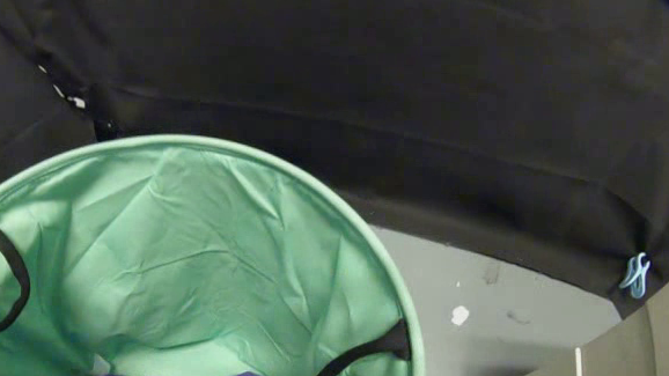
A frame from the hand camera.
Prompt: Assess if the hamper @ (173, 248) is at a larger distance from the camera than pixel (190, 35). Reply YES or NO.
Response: NO.

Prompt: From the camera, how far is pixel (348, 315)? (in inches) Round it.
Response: About 11 in.

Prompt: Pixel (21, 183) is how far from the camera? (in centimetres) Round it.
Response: About 22 cm.

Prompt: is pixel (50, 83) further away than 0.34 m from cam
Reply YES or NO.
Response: YES.

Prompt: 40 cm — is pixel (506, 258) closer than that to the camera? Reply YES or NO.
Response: NO.

